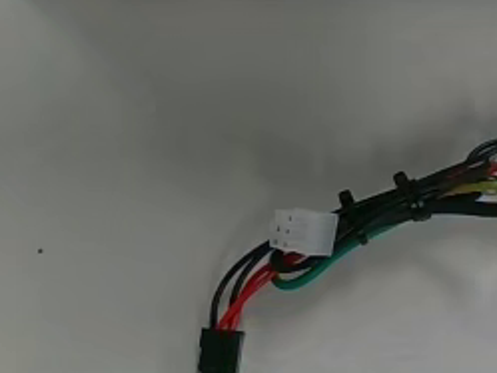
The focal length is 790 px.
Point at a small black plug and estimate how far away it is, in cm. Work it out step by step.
Location: (218, 354)
Opposite edges: (198, 367), (236, 370)
Apparent span = √((236 − 198)² + (370 − 367)²) = 38 px
Actual span ≈ 1.3 cm
Distance = focal length × actual span ÷ apparent span = 790 × 1.3 ÷ 38 = 27.0 cm
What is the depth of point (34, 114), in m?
0.29
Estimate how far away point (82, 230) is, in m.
0.28
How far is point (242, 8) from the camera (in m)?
0.32
